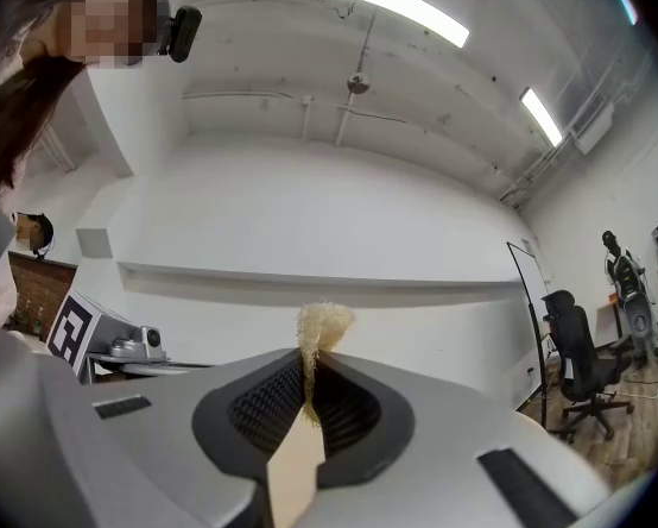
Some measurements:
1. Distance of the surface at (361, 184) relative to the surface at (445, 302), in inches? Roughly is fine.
approximately 49 in
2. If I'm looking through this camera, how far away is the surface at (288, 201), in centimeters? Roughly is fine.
approximately 122 cm
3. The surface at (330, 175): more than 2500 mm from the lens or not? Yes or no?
no
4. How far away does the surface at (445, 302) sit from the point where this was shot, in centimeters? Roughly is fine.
approximately 137 cm
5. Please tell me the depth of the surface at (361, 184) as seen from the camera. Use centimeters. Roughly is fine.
approximately 152 cm
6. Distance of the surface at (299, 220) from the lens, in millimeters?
approximately 1169 mm
